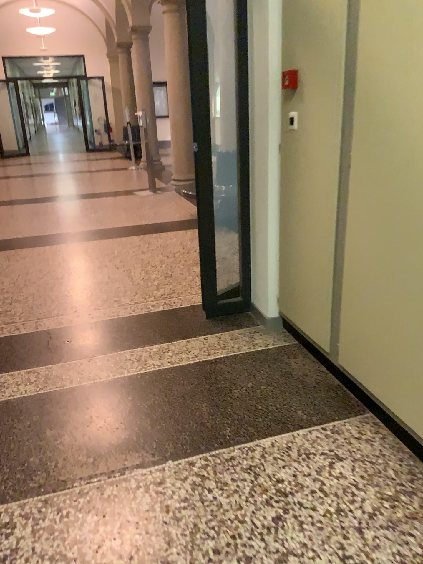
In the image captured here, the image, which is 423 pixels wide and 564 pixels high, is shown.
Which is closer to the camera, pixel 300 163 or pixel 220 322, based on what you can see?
pixel 300 163

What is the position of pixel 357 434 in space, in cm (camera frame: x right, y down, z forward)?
(64, 67, 208)

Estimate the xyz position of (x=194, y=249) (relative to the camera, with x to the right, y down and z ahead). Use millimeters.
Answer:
(-172, -324, 4641)

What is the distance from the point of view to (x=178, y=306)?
345cm

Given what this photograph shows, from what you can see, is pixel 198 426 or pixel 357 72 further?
pixel 198 426

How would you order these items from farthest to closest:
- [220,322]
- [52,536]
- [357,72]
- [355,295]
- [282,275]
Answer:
[220,322]
[282,275]
[355,295]
[357,72]
[52,536]

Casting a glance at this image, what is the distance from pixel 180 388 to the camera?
8.10 feet

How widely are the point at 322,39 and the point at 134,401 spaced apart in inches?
75.7

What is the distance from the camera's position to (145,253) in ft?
15.2

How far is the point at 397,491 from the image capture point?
5.85ft

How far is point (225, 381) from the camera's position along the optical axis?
2.51 m

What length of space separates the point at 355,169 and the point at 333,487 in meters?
1.29

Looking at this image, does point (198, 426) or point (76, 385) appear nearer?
point (198, 426)

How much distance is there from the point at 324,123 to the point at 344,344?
1.06 m

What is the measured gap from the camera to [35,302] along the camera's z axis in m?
3.64

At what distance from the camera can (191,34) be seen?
272 cm

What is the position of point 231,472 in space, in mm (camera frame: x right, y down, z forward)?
(81, 769, 1908)

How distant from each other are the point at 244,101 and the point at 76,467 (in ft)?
7.12

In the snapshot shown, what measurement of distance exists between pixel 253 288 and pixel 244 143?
3.20 feet

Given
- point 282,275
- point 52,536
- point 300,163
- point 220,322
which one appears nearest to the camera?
point 52,536

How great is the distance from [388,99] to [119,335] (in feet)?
6.88

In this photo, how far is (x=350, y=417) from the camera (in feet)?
7.19

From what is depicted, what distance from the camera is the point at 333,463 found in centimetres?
193
